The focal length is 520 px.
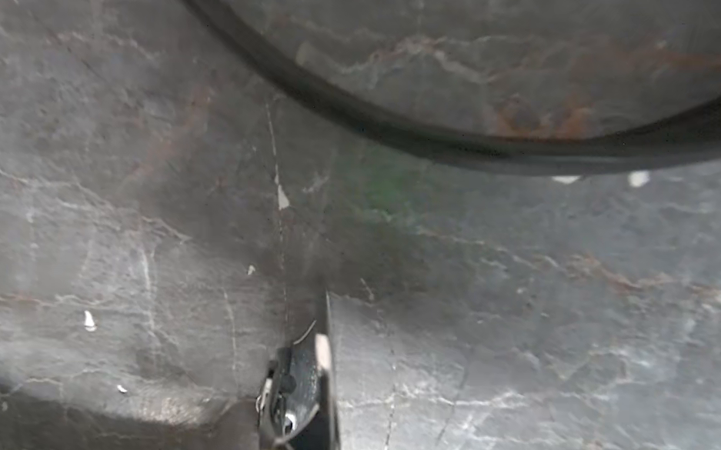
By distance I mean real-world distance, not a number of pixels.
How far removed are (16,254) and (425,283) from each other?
92 mm

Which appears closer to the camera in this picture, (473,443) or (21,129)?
(21,129)

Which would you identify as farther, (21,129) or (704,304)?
(704,304)

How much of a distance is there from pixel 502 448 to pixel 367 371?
0.117 feet

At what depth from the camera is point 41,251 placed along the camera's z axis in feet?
0.347

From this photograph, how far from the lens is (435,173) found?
0.113 metres

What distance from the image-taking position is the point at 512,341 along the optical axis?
12.0 cm

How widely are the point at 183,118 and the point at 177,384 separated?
57 millimetres

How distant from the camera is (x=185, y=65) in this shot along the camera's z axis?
10.4 centimetres

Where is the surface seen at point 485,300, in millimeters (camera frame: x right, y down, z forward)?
(26, 16, 118)

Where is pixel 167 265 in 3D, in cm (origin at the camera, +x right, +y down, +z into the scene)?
(-4.3, 0.8, 10.9)

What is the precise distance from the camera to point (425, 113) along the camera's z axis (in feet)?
0.362

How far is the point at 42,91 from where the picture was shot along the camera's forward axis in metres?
0.102

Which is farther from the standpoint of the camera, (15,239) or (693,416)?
(693,416)

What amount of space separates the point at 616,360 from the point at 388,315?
0.050 m

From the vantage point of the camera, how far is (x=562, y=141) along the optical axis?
0.113 m

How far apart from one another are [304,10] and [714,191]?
88mm

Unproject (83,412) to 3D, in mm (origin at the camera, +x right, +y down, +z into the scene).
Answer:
(-67, 42, 112)

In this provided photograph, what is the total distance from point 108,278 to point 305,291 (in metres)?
0.045

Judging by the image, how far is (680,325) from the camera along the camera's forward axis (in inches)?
4.84

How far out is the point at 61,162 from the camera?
0.341 ft
